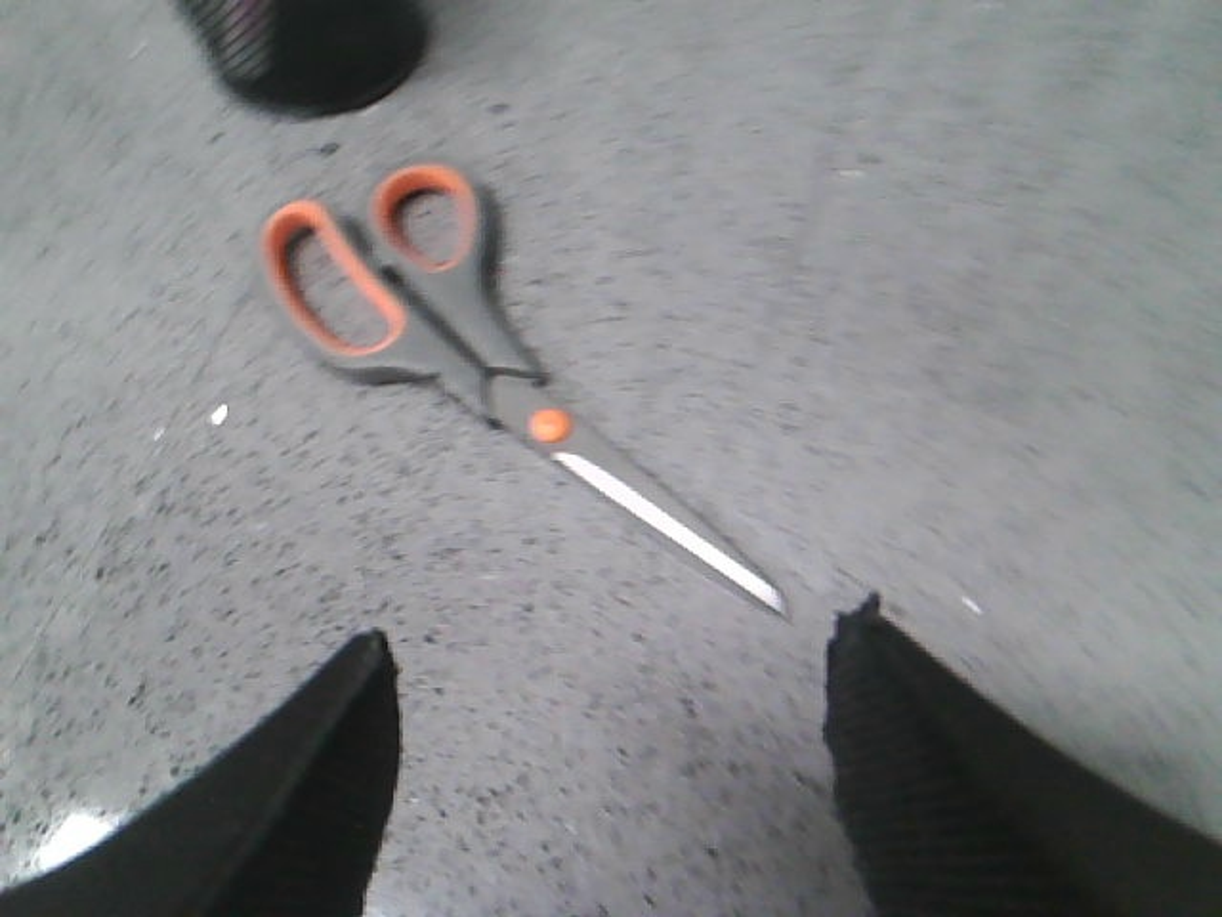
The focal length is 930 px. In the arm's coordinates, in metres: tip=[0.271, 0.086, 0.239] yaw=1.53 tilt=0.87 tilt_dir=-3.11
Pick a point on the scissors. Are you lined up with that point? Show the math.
Scissors: pixel (447, 335)
Where the gripper would land, going straight down: (674, 821)
Gap right in the image ≈ -0.060 m
Gap up in the image ≈ 0.138 m
Image right, in the arm's axes = (cos(yaw), sin(yaw)) = (cos(1.53), sin(1.53)) = (0.041, 0.999)
Image up, in the arm's axes = (-sin(yaw), cos(yaw)) = (-0.999, 0.041)
Move = gap right · image right + gap up · image up = -0.060 · (0.041, 0.999) + 0.138 · (-0.999, 0.041) = (-0.140, -0.054) m
New position = tip + move = (0.271, 0.086) + (-0.140, -0.054) = (0.131, 0.032) m
Length of the move = √((-0.140)² + (-0.054)²) = 0.150 m
Lined up (within 0.02 m)? 0.150 ≥ 0.02, so no
